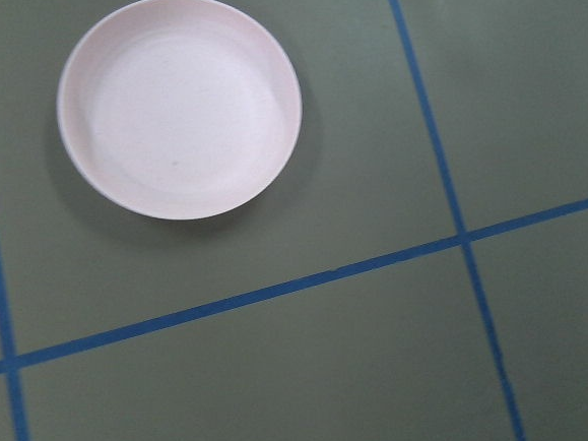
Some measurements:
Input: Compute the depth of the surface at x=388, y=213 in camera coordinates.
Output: Around 45.0 cm.
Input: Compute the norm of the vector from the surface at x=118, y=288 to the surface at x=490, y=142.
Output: Looks like 38.5 cm.
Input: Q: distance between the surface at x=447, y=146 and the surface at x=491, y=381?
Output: My estimate is 23.1 cm.
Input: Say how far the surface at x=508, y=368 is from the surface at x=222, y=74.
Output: Roughly 38.7 cm in a straight line.
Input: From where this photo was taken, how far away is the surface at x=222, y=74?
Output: Maybe 43.9 cm.
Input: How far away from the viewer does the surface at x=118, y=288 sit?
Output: I'd estimate 39.4 cm.
